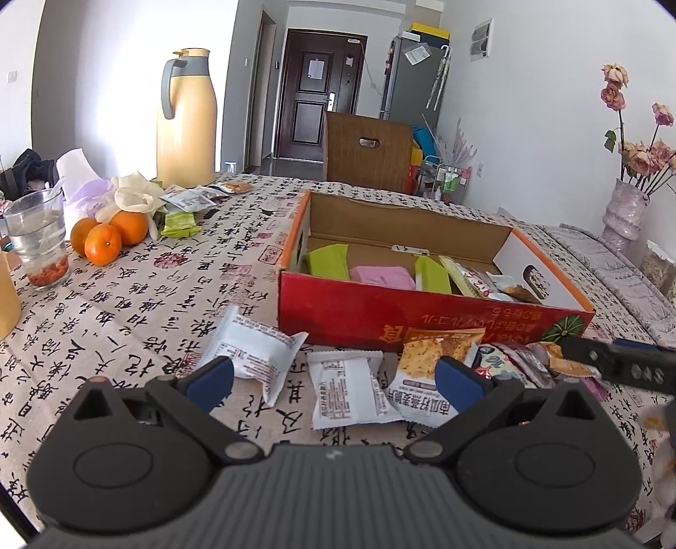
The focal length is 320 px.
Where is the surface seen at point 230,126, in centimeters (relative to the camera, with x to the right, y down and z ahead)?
(-98.8, -146.2, 260.3)

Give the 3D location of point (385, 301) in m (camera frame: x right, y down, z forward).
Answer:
(0.039, 0.015, 0.241)

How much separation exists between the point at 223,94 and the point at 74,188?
8.084ft

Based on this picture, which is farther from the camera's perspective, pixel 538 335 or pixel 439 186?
pixel 439 186

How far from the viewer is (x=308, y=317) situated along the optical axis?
0.828 feet

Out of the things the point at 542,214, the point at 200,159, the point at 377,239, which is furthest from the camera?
the point at 542,214

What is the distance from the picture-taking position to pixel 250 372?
20.5 centimetres

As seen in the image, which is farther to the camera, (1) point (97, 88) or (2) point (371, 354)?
(1) point (97, 88)

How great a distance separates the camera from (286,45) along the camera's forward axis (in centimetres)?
369.5

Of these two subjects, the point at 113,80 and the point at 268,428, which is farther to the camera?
the point at 113,80

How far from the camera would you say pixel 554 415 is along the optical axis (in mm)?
62

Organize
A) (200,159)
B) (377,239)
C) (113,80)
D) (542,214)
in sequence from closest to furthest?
(377,239), (200,159), (542,214), (113,80)

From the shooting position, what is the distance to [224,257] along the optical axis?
37.6cm

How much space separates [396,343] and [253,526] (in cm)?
23.9

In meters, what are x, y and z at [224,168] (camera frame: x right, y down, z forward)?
(-1.040, -1.065, 2.718)

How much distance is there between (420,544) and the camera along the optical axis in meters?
0.034

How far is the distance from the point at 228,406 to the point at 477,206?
6.698 feet

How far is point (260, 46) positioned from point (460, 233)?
396.9cm

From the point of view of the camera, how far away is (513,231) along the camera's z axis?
43.4cm

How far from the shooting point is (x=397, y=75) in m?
2.543

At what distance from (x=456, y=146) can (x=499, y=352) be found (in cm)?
253.7

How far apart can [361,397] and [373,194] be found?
0.587 metres

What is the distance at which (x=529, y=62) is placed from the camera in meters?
1.165
